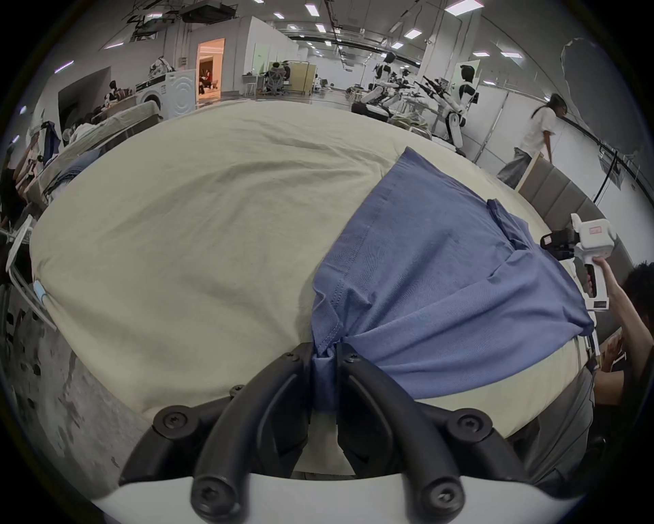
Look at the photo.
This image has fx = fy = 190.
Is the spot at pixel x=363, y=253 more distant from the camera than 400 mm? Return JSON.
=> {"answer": false}
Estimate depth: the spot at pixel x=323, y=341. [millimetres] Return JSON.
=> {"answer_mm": 118}
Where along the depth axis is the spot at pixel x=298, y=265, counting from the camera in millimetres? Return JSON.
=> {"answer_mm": 144}
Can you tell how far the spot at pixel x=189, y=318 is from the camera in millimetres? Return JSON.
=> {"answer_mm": 96}
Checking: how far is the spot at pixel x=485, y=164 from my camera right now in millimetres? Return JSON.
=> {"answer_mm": 2235}
